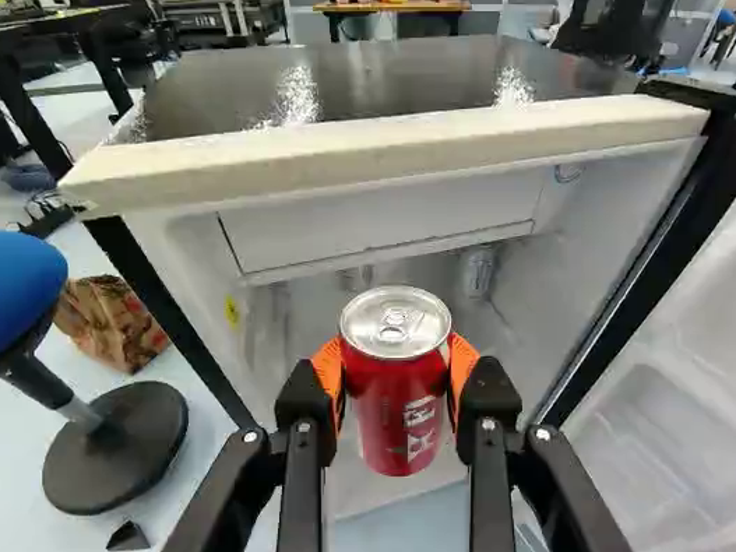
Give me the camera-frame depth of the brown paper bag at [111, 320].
36.7 in.
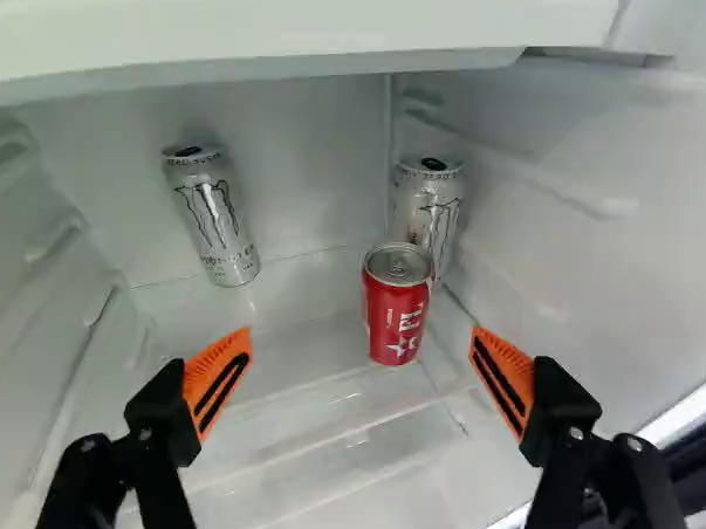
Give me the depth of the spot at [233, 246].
12.3 in.
